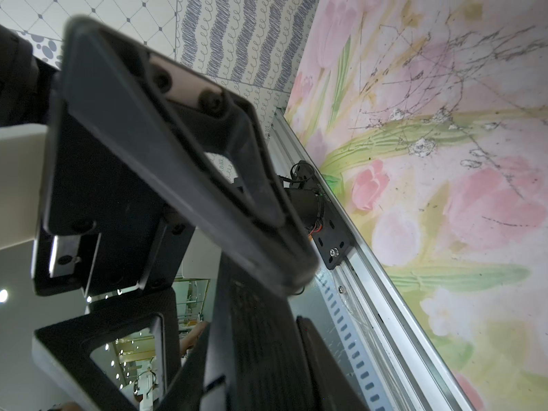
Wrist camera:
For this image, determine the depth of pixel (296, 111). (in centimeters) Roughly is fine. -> Its depth is about 51 cm.
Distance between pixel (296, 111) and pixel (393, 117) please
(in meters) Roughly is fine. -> Roughly 0.26 m in a straight line.
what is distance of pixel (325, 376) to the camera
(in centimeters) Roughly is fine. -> Close to 7 cm.
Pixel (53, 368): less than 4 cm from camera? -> No
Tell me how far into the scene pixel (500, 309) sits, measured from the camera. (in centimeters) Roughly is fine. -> The depth is 20 cm.
